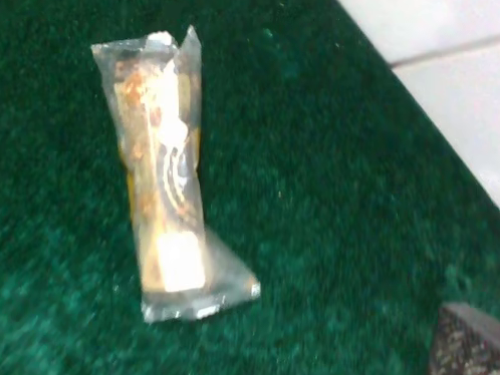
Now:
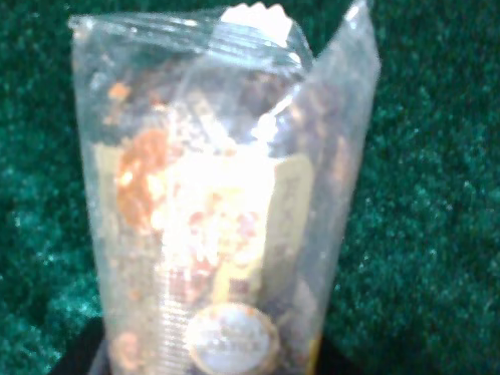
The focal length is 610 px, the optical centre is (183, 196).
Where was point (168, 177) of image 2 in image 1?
[143, 86]
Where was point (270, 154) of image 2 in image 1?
[172, 73]
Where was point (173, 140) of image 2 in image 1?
[142, 74]
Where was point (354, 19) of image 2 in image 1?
[190, 32]
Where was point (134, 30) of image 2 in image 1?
[116, 46]
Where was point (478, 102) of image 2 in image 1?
[244, 65]
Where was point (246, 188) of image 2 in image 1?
[167, 83]
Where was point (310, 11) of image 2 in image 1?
[177, 37]
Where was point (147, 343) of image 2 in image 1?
[143, 139]
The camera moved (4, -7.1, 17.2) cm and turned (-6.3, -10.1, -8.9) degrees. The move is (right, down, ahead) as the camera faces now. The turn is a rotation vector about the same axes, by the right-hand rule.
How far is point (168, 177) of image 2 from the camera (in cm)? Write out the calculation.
Same point in image 1: (143, 86)
Lens distortion: small
Corrected for the turn = (143, 86) rotated by (6.3, 10.1, 8.9) degrees = (274, 18)
Parallax in y = 18 - 177 = -159 px
Pixels from centre = 18 - 196 = -178 px
Depth = (focal length × move down - pixels from centre × move ahead) / parallax = (610 × (-7.1) - (-178) × 17.2) / (-159) = (-4331 - (-3061.6)) / (-159) = -1269.4 / (-159) = 8.0 cm
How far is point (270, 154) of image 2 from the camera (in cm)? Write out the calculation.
Same point in image 1: (172, 73)
Lens distortion: small
Corrected for the turn = (172, 73) rotated by (6.3, 10.1, 8.9) degrees = (307, 7)
Parallax in y = 7 - 154 = -147 px
Pixels from centre = 7 - 196 = -189 px
Depth = (focal length × move down - pixels from centre × move ahead) / parallax = (610 × (-7.1) - (-189) × 17.2) / (-147) = (-4331 - (-3250.8)) / (-147) = -1080.2 / (-147) = 7.3 cm
